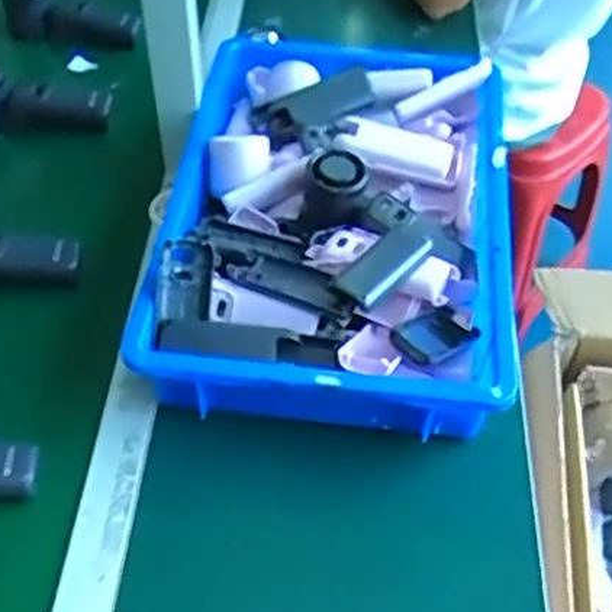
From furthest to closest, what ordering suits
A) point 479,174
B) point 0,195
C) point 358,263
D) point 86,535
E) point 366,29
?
point 366,29
point 0,195
point 479,174
point 358,263
point 86,535

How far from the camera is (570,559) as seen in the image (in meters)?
0.625

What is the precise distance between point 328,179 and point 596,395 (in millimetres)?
311

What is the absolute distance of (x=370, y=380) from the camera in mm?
611

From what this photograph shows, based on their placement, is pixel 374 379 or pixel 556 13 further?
pixel 556 13

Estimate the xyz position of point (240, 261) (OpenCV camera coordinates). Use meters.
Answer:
(-0.054, -0.036, 0.701)

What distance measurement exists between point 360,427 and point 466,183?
25.7 cm

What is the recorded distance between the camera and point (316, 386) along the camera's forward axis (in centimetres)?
61.5

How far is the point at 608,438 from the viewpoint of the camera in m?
0.771

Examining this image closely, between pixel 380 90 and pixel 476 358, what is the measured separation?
30.7 cm

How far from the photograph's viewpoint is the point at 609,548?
79.2 cm

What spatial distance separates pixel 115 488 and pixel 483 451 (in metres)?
0.288

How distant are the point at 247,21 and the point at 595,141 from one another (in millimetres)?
719

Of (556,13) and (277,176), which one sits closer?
(277,176)

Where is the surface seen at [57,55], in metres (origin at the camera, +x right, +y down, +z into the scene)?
(-0.303, -0.304, 1.062)

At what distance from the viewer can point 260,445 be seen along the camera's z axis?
0.666 m

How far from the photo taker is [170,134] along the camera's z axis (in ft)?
2.787

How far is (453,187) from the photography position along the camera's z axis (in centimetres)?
78.5

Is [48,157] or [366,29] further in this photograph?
[366,29]

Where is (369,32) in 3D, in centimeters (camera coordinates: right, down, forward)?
(8.3, -35.7, 113.7)

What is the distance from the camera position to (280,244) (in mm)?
748

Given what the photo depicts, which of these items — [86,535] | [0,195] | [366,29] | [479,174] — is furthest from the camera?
[366,29]

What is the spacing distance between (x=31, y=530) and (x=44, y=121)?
1.507 feet
